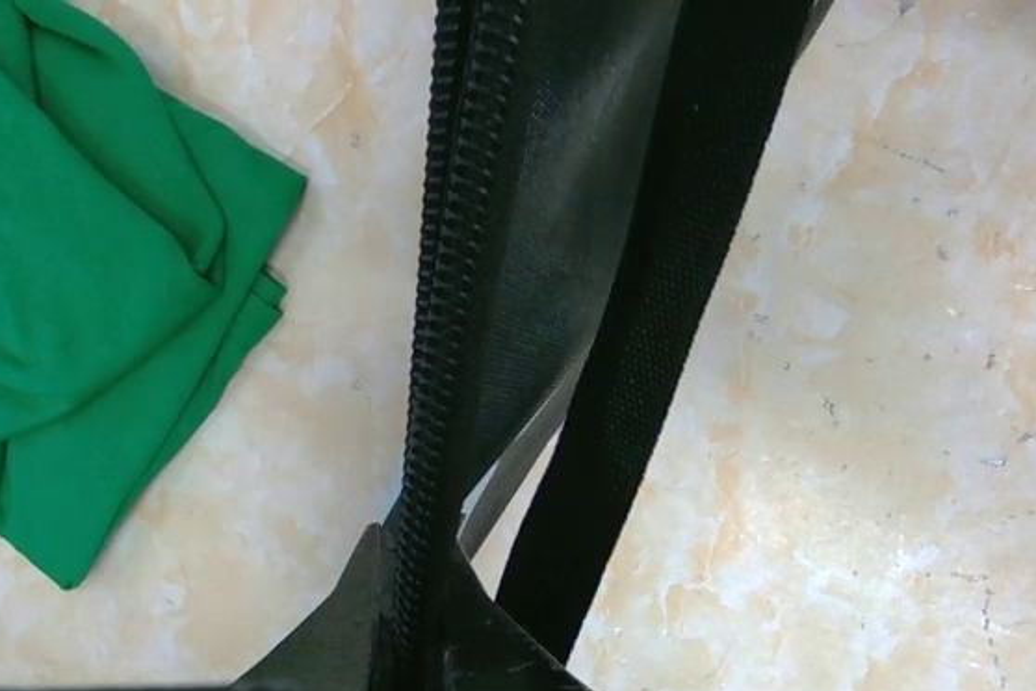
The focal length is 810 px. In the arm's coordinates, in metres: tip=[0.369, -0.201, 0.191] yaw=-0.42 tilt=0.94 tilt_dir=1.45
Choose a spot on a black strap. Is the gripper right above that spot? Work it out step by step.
Black strap: pixel (738, 38)
Spot straight below the gripper: (577, 502)
Gap right in the image: about 0.056 m
Gap up in the image: about 0.076 m
Image right, in the arm's axes = (cos(yaw), sin(yaw)) = (cos(-0.42), sin(-0.42)) = (0.913, -0.408)
Image up, in the arm's axes = (-sin(yaw), cos(yaw)) = (0.408, 0.913)
Move = gap right * image right + gap up * image up = 0.056 * (0.913, -0.408) + 0.076 * (0.408, 0.913) = (0.082, 0.047) m
New position = tip + move = (0.369, -0.201) + (0.082, 0.047) = (0.451, -0.154) m
Length of the move = sqrt(0.082^2 + 0.047^2) = 0.095 m
Lined up (within 0.02 m)? 0.095 >= 0.02, so no
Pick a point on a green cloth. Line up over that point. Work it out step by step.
Green cloth: pixel (43, 231)
Spot straight below the gripper: (577, 502)
Gap right in the image: about -0.209 m
Gap up in the image: about 0.108 m
Image right, in the arm's axes = (cos(yaw), sin(yaw)) = (cos(-0.42), sin(-0.42)) = (0.913, -0.408)
Image up, in the arm's axes = (-sin(yaw), cos(yaw)) = (0.408, 0.913)
Move = gap right * image right + gap up * image up = -0.209 * (0.913, -0.408) + 0.108 * (0.408, 0.913) = (-0.147, 0.184) m
New position = tip + move = (0.369, -0.201) + (-0.147, 0.184) = (0.222, -0.017) m
Length of the move = sqrt((-0.147)^2 + 0.184^2) = 0.236 m
Lined up already (within 0.02 m)? 0.236 >= 0.02, so no
